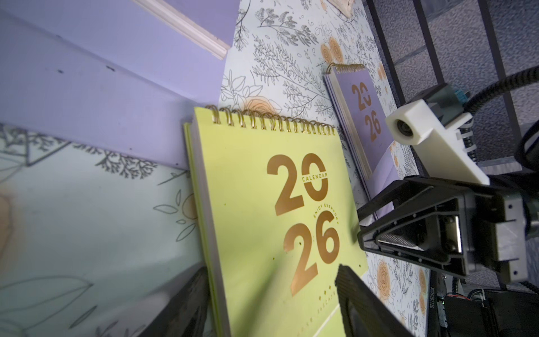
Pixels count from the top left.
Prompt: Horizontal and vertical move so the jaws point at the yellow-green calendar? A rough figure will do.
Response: right: 5 millimetres and up: 4 millimetres

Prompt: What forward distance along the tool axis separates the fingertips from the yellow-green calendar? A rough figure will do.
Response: 29 millimetres

